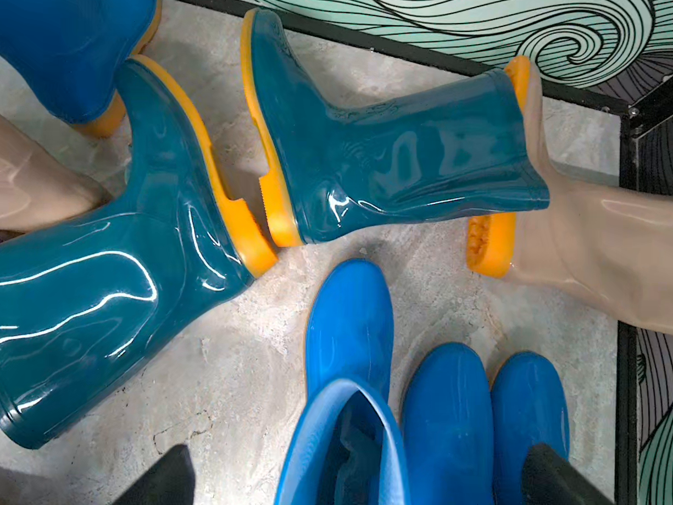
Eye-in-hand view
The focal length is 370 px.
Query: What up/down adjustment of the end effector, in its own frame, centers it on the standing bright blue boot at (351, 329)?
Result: 5.2 inches down.
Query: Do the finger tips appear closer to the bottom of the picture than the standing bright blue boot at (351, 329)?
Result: Yep.
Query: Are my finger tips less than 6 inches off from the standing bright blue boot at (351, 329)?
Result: Nope.
